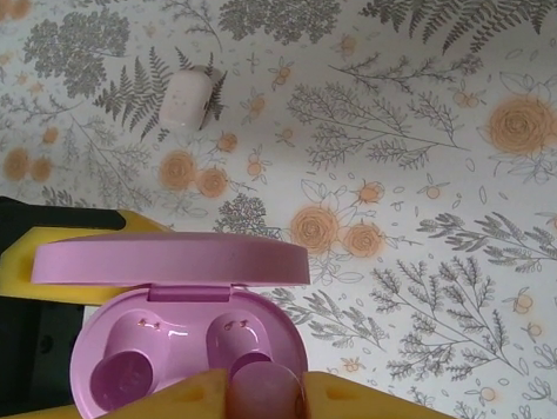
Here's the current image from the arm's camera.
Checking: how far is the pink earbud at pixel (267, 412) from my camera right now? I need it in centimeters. approx. 8 centimeters
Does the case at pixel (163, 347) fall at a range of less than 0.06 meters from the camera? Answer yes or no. no
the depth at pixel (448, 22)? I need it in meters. approx. 0.38 meters
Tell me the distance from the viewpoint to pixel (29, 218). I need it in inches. approx. 5 inches
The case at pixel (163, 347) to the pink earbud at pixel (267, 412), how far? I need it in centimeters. approx. 4 centimeters
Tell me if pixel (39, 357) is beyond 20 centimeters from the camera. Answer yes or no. no
